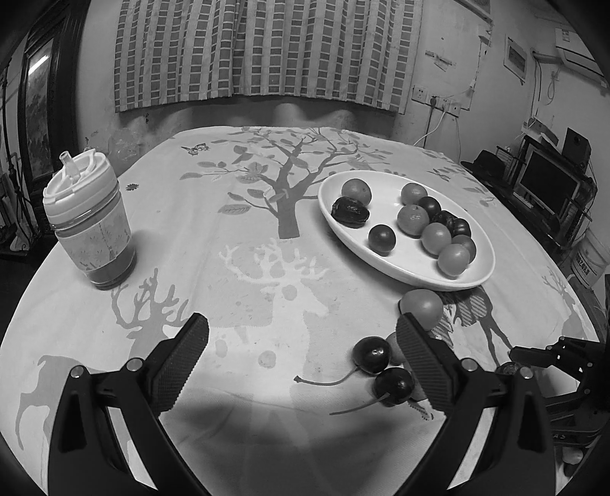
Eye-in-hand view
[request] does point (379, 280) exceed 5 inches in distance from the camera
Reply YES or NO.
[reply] YES
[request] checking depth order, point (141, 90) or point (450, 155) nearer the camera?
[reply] Point (141, 90)
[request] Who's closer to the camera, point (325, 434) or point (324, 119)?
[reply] Point (325, 434)
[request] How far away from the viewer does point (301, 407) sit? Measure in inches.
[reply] 5.2 inches
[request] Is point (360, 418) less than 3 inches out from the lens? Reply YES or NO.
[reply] NO
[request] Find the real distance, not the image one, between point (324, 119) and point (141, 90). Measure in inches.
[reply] 35.8 inches
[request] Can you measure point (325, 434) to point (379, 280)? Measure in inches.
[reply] 6.1 inches
